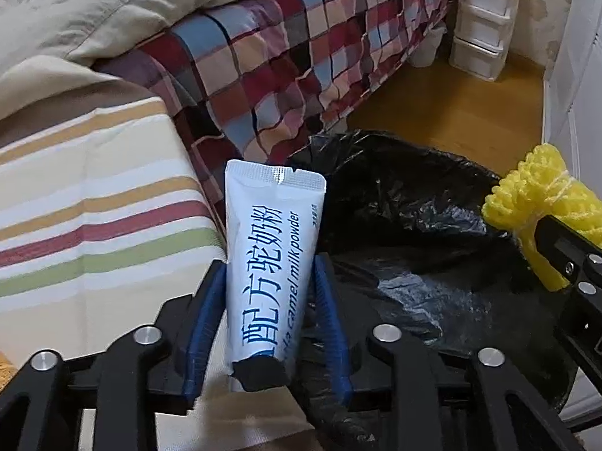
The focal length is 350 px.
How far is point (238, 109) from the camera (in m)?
0.533
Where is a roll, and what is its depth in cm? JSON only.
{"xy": [551, 207], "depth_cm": 11.9}
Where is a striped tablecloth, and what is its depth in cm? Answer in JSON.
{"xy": [64, 210], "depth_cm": 18.2}
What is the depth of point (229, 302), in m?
0.095
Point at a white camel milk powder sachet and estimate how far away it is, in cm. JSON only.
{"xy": [272, 250], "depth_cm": 10.4}
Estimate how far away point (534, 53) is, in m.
1.410
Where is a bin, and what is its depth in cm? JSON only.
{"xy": [408, 210], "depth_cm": 30.4}
